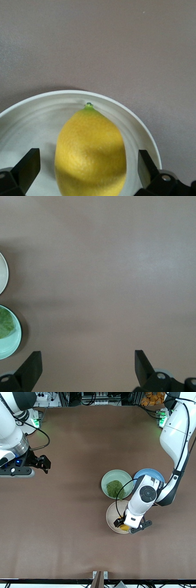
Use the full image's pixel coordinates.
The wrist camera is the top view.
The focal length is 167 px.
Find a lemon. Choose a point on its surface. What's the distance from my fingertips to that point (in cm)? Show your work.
Where the fingertips would meet: at (89, 157), depth: about 16.4 cm
Lemon: at (90, 155), depth: about 12.4 cm
Ahead = object depth - fingertip depth = 12.4 - 16.4 = -4.0 cm
Right of the fingertips: about 0.3 cm
Down from the fingertips: about -1.7 cm
Straight-line distance = sqrt(ahead^2 + right^2 + down^2) = sqrt((-4.0)^2 + 0.3^2 + (-1.7)^2) = 4.4 cm
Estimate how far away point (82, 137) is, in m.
0.13
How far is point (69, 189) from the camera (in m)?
0.12
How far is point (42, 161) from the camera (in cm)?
17.2
